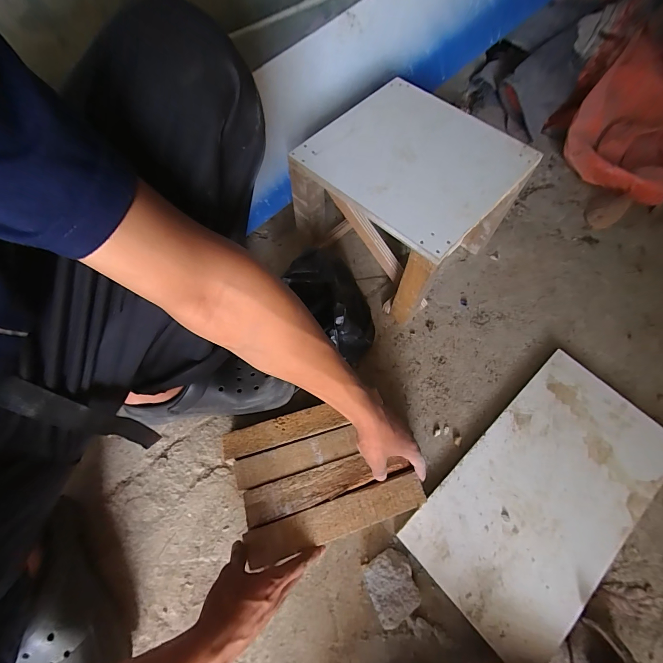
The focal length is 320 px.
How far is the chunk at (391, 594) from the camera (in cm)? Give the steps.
Edge pixels: (378, 554), (405, 621)
Physical size ≈ 9.7 cm
Size in the image = √((405 − 378)² + (621 − 554)²) = 72 px
Depth = focal length × physical size ÷ size in the image = 320 × 9.7 ÷ 72 = 43.1 cm
